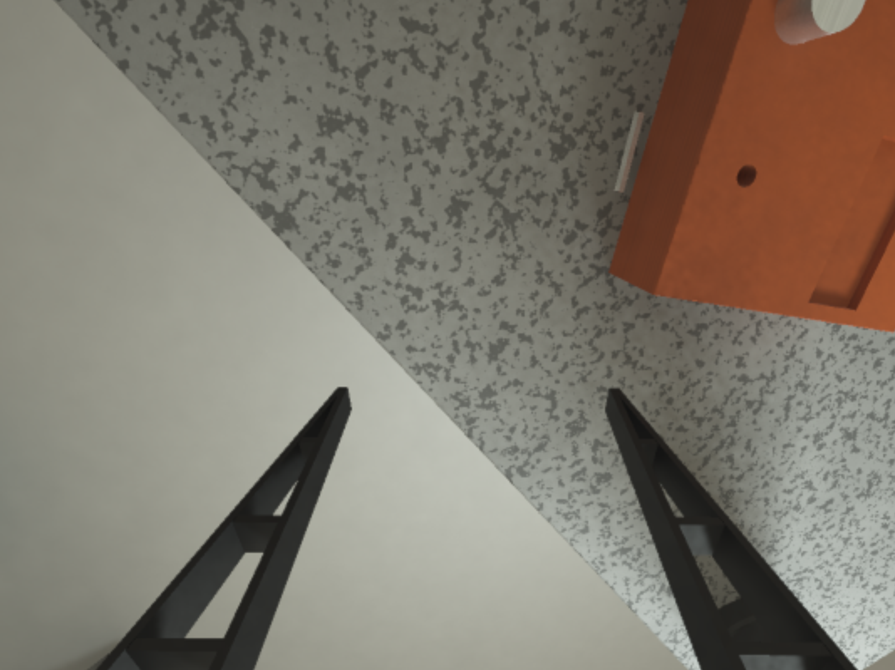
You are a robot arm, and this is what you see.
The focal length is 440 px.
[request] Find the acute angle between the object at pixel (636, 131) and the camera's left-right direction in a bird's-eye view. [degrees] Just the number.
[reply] 82
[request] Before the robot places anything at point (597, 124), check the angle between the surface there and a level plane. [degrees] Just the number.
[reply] 0
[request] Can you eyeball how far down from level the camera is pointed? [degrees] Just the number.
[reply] 68
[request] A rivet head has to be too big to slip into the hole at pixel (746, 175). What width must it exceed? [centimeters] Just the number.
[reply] 1.1
